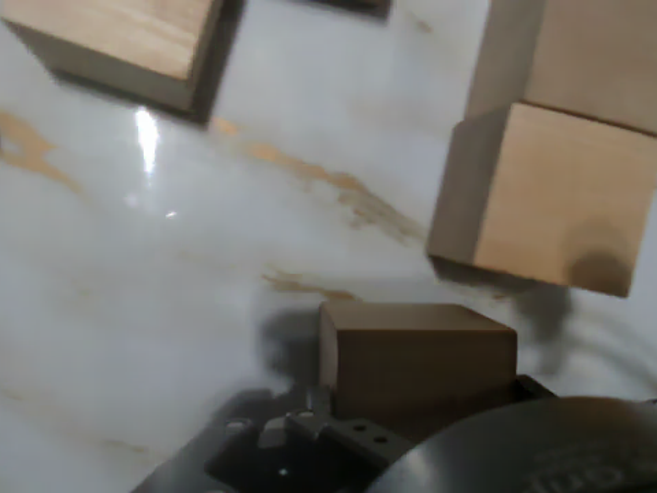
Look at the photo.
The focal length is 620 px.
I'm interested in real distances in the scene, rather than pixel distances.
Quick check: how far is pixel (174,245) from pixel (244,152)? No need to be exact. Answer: Straight line: 2 inches.
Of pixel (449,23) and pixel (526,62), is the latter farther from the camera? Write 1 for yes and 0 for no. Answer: 0
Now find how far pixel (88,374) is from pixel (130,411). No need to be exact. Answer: That's roughly 1 inch.
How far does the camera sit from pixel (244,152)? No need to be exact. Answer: Around 10 inches.
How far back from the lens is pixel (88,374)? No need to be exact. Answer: Around 10 inches.
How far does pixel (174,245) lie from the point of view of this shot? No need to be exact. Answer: Roughly 10 inches.
